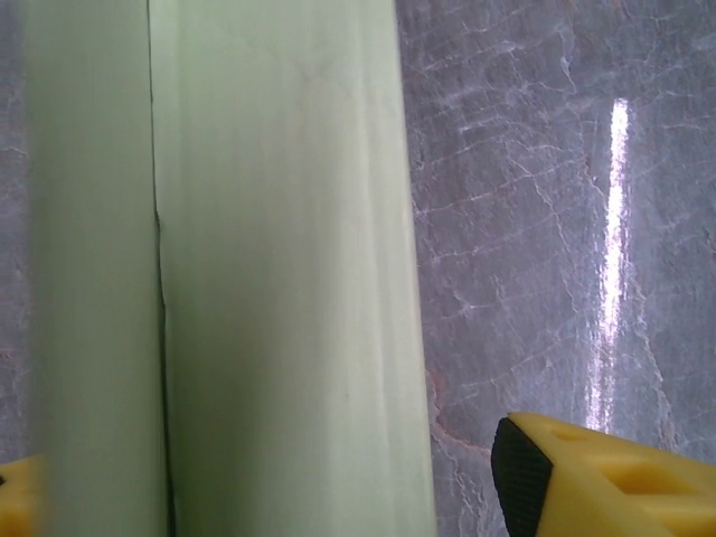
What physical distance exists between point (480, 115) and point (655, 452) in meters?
0.130

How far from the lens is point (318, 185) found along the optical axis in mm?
69

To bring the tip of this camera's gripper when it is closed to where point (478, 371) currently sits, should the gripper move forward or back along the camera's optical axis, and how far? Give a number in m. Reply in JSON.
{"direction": "forward", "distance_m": 0.067}

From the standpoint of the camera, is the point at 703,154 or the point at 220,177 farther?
the point at 703,154

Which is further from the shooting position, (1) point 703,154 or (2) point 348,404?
(1) point 703,154

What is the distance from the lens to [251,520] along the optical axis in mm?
63

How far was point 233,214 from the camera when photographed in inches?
2.61

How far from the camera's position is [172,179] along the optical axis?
65 mm

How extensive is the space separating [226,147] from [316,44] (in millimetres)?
23

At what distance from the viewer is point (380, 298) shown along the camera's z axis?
69mm

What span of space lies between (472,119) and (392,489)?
14.1 centimetres

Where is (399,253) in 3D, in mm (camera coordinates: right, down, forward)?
(8, -3, 71)

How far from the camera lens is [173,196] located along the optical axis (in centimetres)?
6.5

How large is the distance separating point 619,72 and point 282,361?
0.171 m

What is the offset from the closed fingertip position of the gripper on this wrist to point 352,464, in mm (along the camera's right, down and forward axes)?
(-1, -5, -28)

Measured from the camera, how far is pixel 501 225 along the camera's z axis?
16.3cm

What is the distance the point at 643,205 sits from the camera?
159mm

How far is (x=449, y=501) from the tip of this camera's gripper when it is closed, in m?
0.089

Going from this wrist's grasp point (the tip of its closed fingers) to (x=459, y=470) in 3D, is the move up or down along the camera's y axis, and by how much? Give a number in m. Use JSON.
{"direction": "down", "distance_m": 0.038}

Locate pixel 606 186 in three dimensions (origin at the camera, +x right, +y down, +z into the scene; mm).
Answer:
(94, -31, 161)

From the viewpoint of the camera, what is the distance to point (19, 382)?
17.6 cm

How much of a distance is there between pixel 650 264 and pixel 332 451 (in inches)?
5.79

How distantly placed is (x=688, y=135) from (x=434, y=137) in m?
0.092

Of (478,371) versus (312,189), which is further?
(478,371)

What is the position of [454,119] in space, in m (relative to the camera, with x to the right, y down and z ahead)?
(0.039, -0.057, 0.167)
